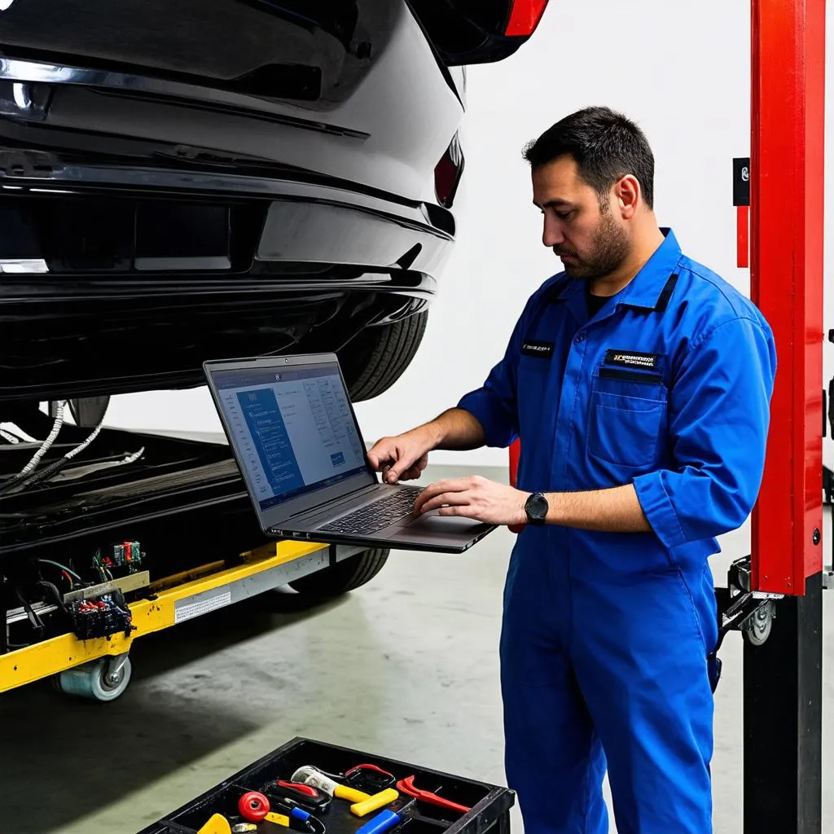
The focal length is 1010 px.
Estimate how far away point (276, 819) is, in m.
1.408
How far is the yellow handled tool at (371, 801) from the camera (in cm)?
144.6
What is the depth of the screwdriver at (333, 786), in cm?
150.5
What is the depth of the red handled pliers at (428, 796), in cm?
147.2
